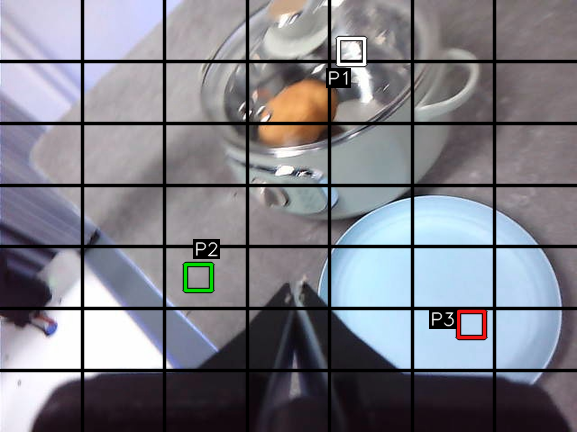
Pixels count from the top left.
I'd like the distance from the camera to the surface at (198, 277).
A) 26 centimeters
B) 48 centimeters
B
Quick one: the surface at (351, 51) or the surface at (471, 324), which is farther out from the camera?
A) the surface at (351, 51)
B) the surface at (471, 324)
A
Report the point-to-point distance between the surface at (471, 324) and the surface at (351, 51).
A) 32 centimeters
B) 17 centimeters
A
